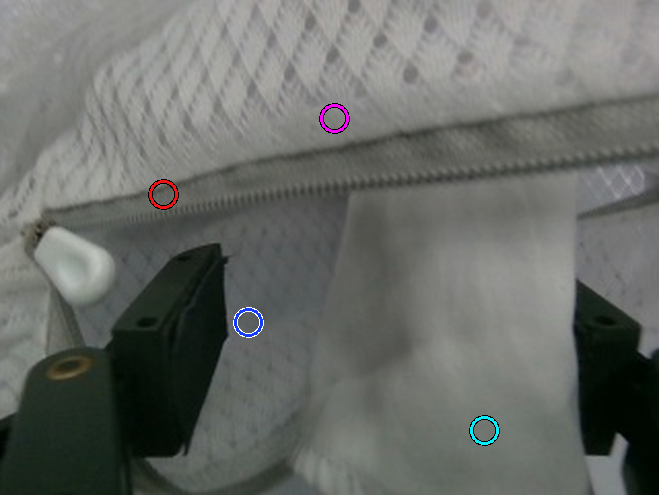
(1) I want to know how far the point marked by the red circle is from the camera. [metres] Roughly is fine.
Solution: Around 0.08 meters.
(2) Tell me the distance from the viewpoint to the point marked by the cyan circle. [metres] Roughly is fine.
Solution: Its depth is about 0.07 meters.
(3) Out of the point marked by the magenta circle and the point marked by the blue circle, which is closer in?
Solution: The point marked by the magenta circle, I think.
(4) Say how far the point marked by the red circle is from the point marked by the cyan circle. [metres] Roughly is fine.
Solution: My estimate is 0.07 meters.
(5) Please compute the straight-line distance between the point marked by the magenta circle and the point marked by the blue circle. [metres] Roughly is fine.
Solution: Roughly 0.08 meters.
